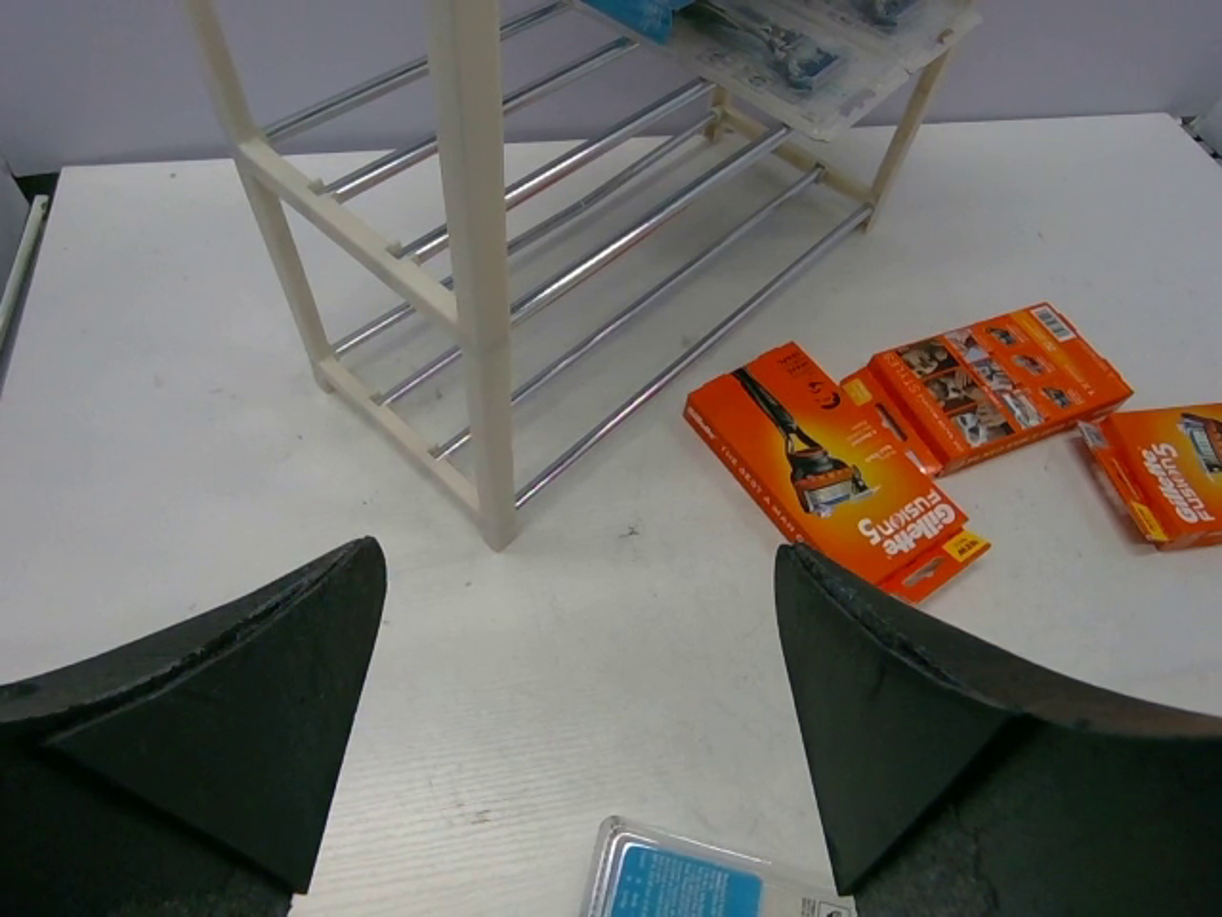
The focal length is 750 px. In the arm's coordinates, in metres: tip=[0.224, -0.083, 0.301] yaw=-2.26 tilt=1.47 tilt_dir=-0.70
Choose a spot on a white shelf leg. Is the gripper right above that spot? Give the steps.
White shelf leg: at (464, 29)
Going straight down, the gripper lands at: (552, 805)
Offset right in the image ≈ -0.038 m
Offset up in the image ≈ 0.140 m
Image right, in the arm's axes = (cos(yaw), sin(yaw)) = (cos(-2.26), sin(-2.26)) = (-0.636, -0.772)
Image up, in the arm's axes = (-sin(yaw), cos(yaw)) = (0.772, -0.636)
Move = offset right × image right + offset up × image up = -0.038 × (-0.636, -0.772) + 0.140 × (0.772, -0.636) = (0.132, -0.060) m
New position = tip + move = (0.224, -0.083) + (0.132, -0.060) = (0.356, -0.143) m
Length of the move = √(0.132² + (-0.060)²) = 0.145 m
Lined up (within 0.02 m)? 0.145 ≥ 0.02, so no
